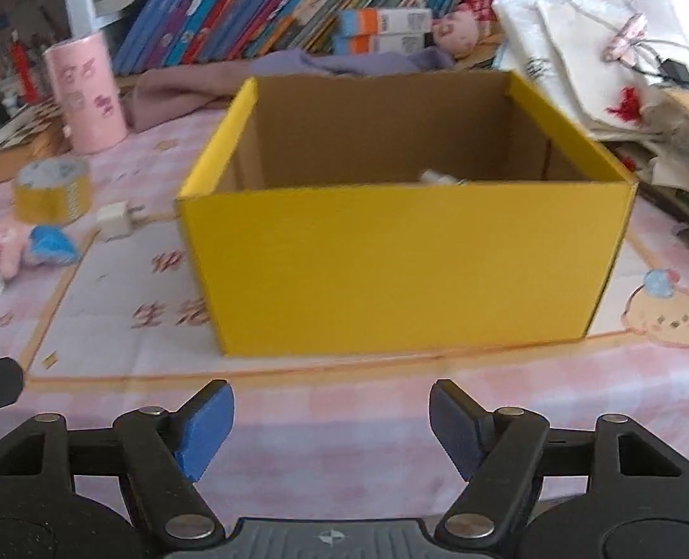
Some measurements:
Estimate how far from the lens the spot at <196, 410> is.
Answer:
about 102 millimeters
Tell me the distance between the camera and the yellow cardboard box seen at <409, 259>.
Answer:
about 235 millimeters
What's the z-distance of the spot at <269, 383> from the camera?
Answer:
about 271 millimeters
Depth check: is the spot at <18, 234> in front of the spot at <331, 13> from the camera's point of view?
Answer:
yes
